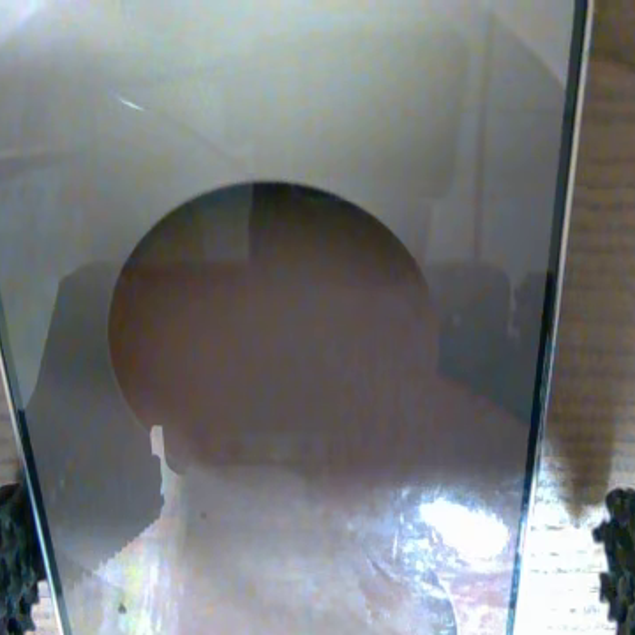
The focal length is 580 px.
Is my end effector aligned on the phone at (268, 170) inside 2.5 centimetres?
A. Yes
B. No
B

